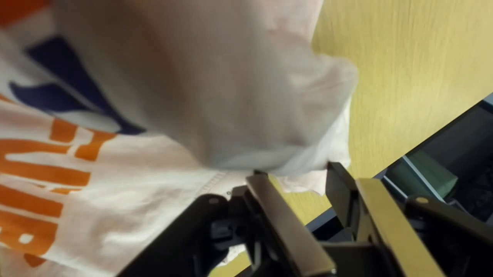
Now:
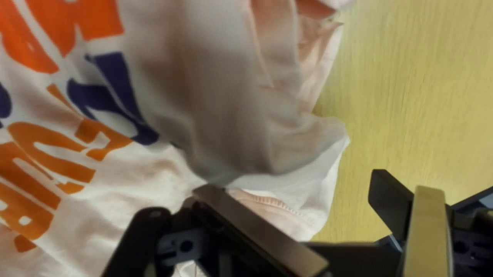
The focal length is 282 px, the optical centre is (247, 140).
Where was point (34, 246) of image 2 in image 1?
[44, 260]
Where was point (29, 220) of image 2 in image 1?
[30, 236]
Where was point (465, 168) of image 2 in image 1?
[477, 71]
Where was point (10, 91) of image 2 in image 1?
out of view
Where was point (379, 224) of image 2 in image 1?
[393, 148]
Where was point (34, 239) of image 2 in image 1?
[42, 253]
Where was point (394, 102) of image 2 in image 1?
[401, 14]
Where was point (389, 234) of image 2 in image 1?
[403, 154]
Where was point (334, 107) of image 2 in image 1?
[333, 34]
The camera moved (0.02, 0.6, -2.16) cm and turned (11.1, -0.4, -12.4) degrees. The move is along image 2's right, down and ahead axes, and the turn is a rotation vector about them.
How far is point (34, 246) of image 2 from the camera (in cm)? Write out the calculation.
In image 1: (44, 260)
Lens distortion: small
With the camera's turn undone = (44, 260) rotated by (-11.1, 0.4, 12.4) degrees = (-1, 277)
Shift in x = -1 - 34 = -35 px
Pixels from centre = -1 - 247 = -248 px
Depth = (focal length · move right - pixels from centre · move ahead) / shift = (282 · 0.02 - (-248) · (-2.16)) / (-35) = (5.64 - 535.68) / (-35) = -530.04 / (-35) = 15.1 cm
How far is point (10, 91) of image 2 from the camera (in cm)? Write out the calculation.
In image 1: out of view, so can't triangulate
Estimated depth ≈ 11.7 cm
